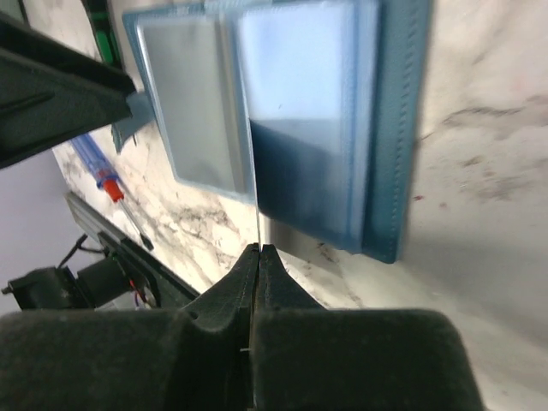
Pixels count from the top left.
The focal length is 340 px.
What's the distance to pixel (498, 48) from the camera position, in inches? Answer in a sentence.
Pixel (498, 48) appears at a camera distance of 3.4 inches.

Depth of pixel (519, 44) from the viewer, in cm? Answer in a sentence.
Along the camera's viewing axis, pixel (519, 44) is 8.4 centimetres out.

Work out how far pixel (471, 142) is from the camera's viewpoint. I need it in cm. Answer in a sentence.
Pixel (471, 142) has a depth from the camera of 10.2 centimetres.

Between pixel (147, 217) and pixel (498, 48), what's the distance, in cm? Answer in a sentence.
The distance separating pixel (147, 217) and pixel (498, 48) is roughly 34.1 centimetres.

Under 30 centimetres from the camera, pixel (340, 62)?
Yes

